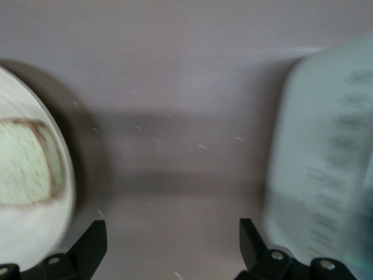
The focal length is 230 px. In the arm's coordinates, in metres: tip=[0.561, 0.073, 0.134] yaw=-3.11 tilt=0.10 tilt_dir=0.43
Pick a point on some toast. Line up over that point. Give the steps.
Toast: at (26, 169)
Where the gripper would land: (188, 169)
Offset right in the picture ≈ -0.212 m
Offset up in the picture ≈ 0.005 m
Picture right, in the arm's axes = (cos(yaw), sin(yaw)) = (cos(-3.11), sin(-3.11)) = (-1.000, -0.032)
Picture up, in the arm's axes = (-sin(yaw), cos(yaw)) = (0.032, -1.000)
Move = offset right × picture right + offset up × picture up = -0.212 × (-1.000, -0.032) + 0.005 × (0.032, -1.000) = (0.212, 0.002) m
Goal = tip + move = (0.561, 0.073) + (0.212, 0.002) = (0.773, 0.075) m
Length of the move = √(0.212² + 0.002²) = 0.212 m
Lined up already (within 0.02 m)? 0.212 ≥ 0.02, so no
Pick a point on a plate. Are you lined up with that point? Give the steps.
Plate: at (35, 233)
Where the gripper would land: (188, 169)
Offset right in the picture ≈ -0.211 m
Offset up in the picture ≈ -0.087 m
Picture right, in the arm's axes = (cos(yaw), sin(yaw)) = (cos(-3.11), sin(-3.11)) = (-1.000, -0.032)
Picture up, in the arm's axes = (-sin(yaw), cos(yaw)) = (0.032, -1.000)
Move = offset right × picture right + offset up × picture up = -0.211 × (-1.000, -0.032) + (-0.087) × (0.032, -1.000) = (0.208, 0.094) m
Goal = tip + move = (0.561, 0.073) + (0.208, 0.094) = (0.769, 0.167) m
Length of the move = √(0.208² + 0.094²) = 0.228 m
Lined up (within 0.02 m)? 0.228 ≥ 0.02, so no
